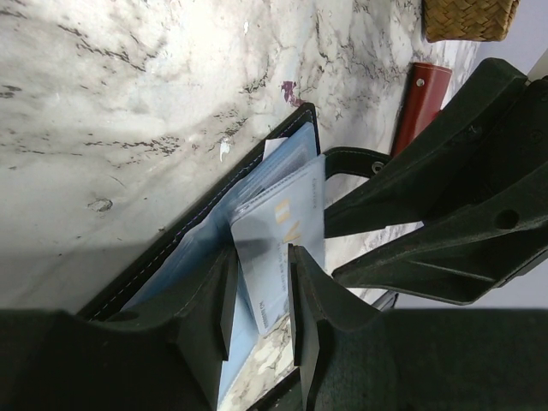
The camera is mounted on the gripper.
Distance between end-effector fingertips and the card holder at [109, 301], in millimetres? 64 millimetres
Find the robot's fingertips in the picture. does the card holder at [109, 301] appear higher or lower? lower
